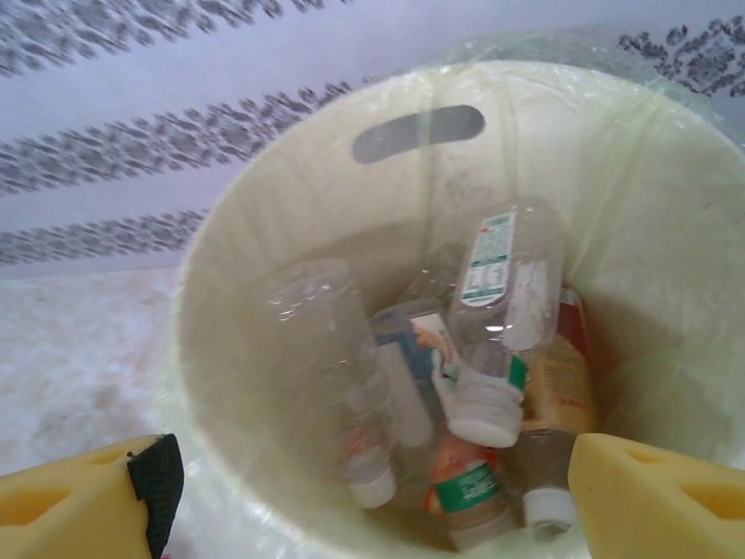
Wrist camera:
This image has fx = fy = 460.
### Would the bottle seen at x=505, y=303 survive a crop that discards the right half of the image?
No

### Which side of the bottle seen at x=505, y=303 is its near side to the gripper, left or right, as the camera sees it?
Left

